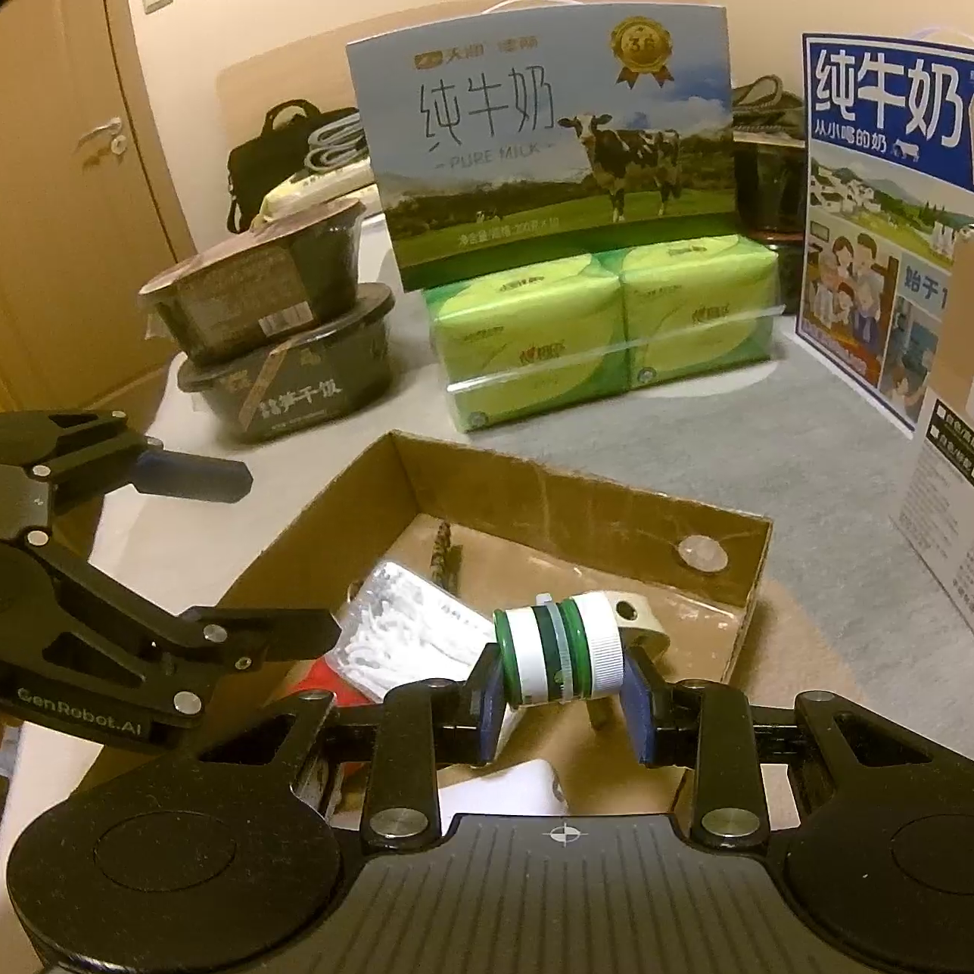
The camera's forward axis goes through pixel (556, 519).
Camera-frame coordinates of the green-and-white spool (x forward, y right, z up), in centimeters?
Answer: (13.3, 0.0, -3.0)
